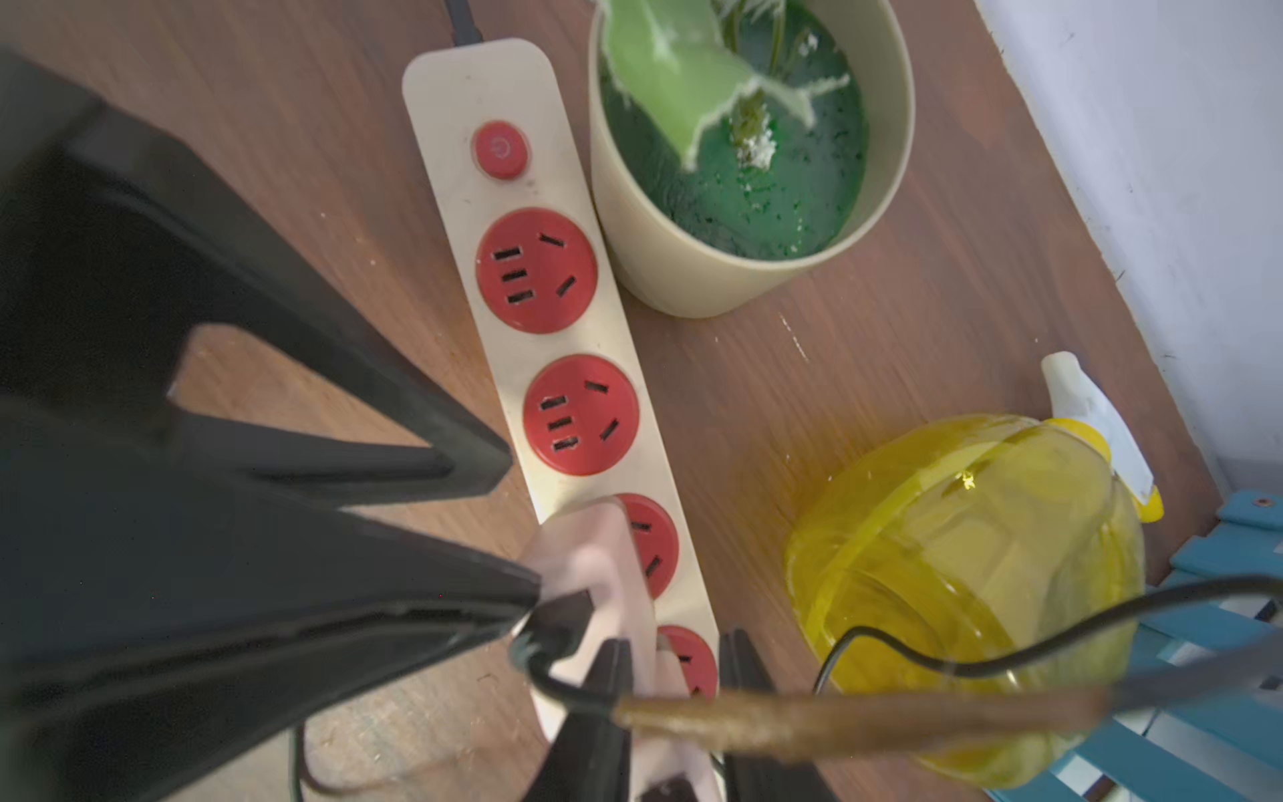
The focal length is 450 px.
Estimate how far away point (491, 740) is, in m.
0.172
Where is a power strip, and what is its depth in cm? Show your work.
Location: (562, 343)
Edge pixels: (498, 394), (635, 351)
Apparent span = sqrt((635 - 498)^2 + (394 - 351)^2) = 144 px
Physical span: about 4.7 cm
Depth = focal length * physical span / apparent span = 450 * 4.7 / 144 = 14.7 cm
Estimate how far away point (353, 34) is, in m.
0.166
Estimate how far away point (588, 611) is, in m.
0.100
